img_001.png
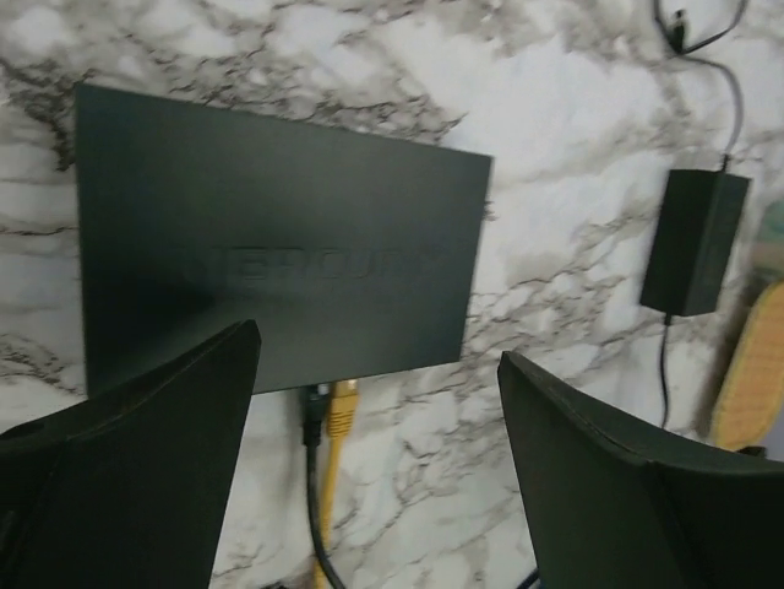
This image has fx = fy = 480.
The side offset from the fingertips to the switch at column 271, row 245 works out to 3.7 cm left.
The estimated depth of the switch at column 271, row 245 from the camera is 16.7 cm.
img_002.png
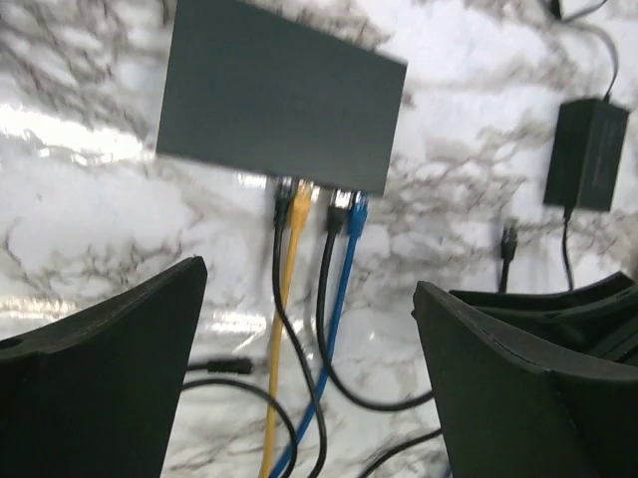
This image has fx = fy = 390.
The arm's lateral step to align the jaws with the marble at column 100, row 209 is 13.0 cm left.
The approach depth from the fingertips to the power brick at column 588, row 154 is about 21.7 cm.
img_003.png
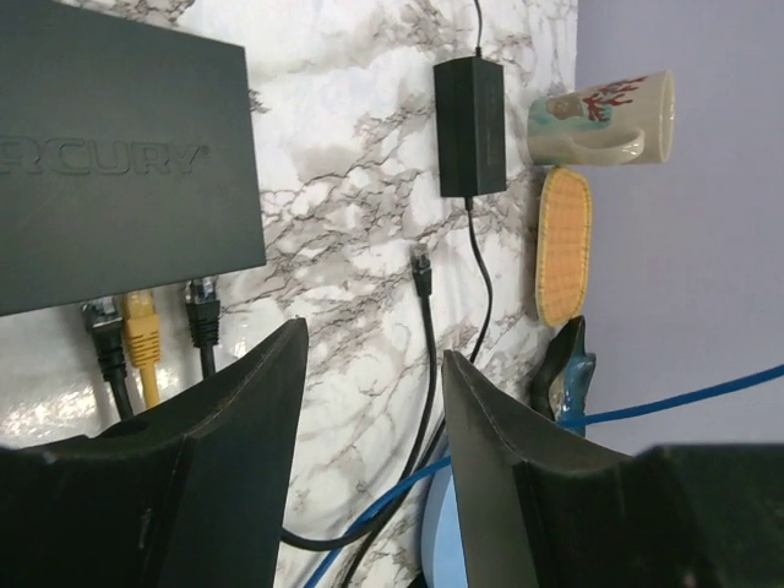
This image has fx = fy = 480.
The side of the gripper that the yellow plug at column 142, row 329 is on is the left.
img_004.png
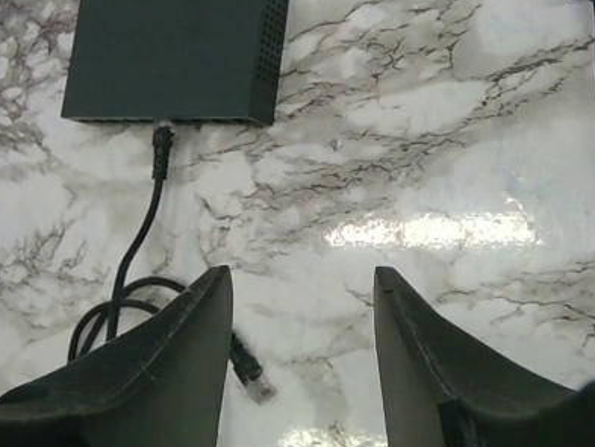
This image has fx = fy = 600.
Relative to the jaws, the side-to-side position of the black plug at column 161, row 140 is 9.3 cm left.
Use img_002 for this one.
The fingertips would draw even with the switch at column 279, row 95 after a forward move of 15.0 cm.
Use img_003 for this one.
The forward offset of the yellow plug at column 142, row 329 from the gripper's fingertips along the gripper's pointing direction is 3.4 cm.
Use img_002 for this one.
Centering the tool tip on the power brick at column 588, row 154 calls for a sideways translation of 25.9 cm right.
